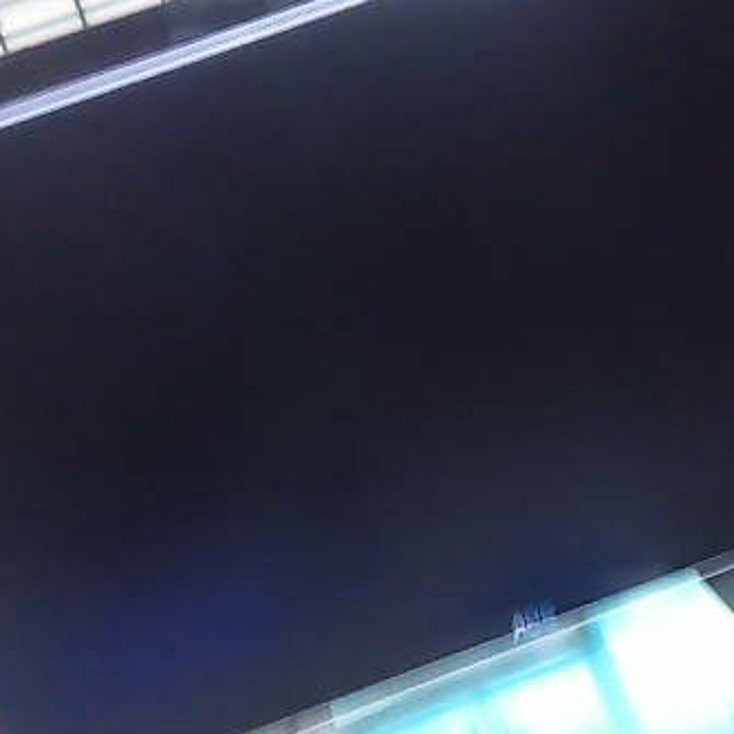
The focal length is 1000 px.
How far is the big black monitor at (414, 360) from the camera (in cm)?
47.7
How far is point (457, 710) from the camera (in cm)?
59.7
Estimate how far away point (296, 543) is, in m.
0.48
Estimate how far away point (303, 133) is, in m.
0.41
